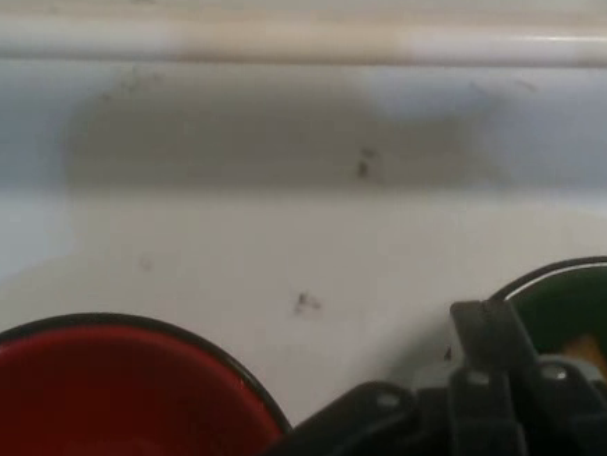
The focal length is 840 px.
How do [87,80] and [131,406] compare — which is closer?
[131,406]

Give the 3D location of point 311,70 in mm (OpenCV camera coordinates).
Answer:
(4, -76, 402)

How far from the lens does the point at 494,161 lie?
39.3cm

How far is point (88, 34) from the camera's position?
268 millimetres

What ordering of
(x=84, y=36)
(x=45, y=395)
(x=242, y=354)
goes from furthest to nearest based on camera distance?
(x=242, y=354) → (x=45, y=395) → (x=84, y=36)

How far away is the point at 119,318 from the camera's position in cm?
30.3

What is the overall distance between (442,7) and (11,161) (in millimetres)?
216

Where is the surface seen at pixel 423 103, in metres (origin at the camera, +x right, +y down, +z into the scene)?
(0.058, -0.059, 0.400)

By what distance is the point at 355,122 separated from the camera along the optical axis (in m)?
0.40

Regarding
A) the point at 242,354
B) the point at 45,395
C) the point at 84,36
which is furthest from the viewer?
the point at 242,354

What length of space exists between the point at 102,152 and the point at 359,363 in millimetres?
149

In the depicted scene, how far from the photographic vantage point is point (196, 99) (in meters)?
0.39

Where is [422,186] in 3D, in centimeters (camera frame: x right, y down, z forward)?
(5.5, -1.9, 38.8)

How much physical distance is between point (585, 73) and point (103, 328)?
10.28 inches

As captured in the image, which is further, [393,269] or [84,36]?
[393,269]

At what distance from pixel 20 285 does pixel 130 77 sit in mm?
107

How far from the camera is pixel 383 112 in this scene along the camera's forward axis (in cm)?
39.7

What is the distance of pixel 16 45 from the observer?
0.27 meters

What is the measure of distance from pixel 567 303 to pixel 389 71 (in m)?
0.14

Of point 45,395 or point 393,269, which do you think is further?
point 393,269

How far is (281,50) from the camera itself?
0.902 ft

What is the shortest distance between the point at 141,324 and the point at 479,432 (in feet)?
0.68

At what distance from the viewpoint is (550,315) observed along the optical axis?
330mm
